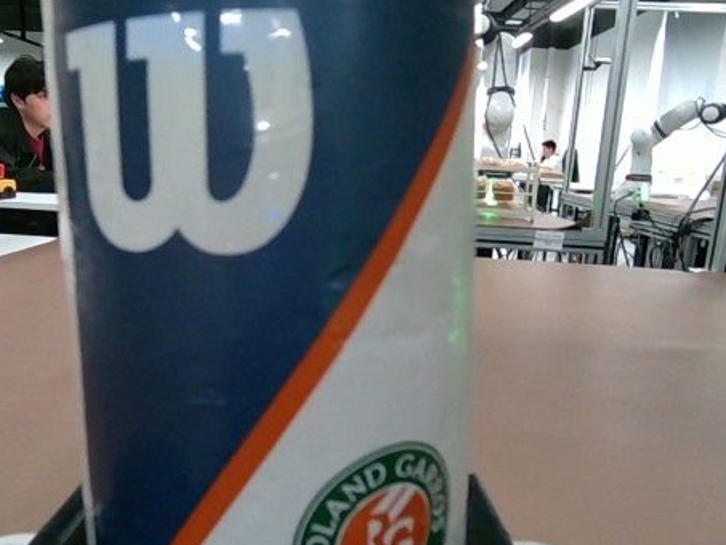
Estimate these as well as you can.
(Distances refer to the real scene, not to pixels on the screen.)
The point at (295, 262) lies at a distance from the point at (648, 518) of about 12.6 inches.
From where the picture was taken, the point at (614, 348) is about 24.7 inches away.
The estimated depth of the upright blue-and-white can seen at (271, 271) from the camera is 3.2 inches.
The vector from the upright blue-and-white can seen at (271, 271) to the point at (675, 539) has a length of 12.3 inches.
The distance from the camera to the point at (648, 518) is 12.9 inches.
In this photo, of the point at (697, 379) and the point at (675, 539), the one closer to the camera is the point at (675, 539).
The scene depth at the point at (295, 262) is 3.2 inches.
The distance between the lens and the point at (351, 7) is 3.0 inches.
